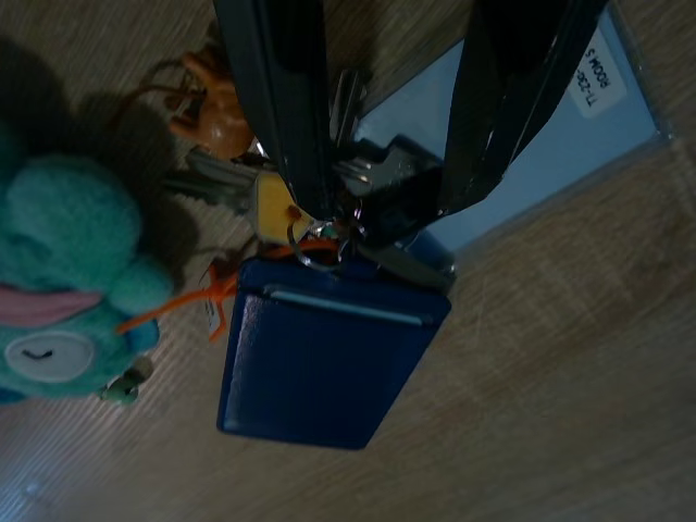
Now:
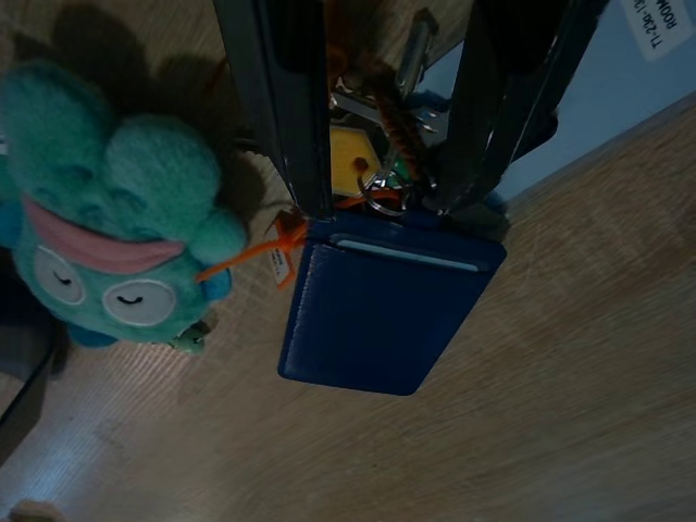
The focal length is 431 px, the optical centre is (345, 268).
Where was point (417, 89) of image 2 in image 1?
[352, 138]
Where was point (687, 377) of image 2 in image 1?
[643, 433]
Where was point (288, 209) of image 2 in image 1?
[223, 255]
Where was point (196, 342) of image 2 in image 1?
[128, 392]
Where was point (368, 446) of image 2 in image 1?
[319, 502]
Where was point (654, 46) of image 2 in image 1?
[589, 103]
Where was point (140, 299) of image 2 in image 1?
[51, 353]
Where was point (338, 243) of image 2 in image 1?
[272, 294]
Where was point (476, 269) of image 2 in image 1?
[420, 322]
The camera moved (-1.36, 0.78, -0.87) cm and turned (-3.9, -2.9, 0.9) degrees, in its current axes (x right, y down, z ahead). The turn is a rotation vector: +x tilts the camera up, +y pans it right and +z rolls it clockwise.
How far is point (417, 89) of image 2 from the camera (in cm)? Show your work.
In image 1: (352, 138)
Lens distortion: small
With the camera's turn undone = (352, 138) rotated by (3.9, 2.9, -0.9) degrees = (372, 105)
Disparity in x = 372 − 417 = -45 px
Pixels from centre = 372 − 345 = 27 px
Depth = (focal length × move right − pixels from centre × move ahead) / disparity = (431 × (-1.36) − 27 × (-0.87)) / (-45) = (-586.16 − (-23.49)) / (-45) = -562.67 / (-45) = 12.5 cm
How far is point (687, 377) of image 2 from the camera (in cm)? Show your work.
In image 1: (643, 433)
Lens distortion: too large to triangulate
Depth ≈ 18.4 cm
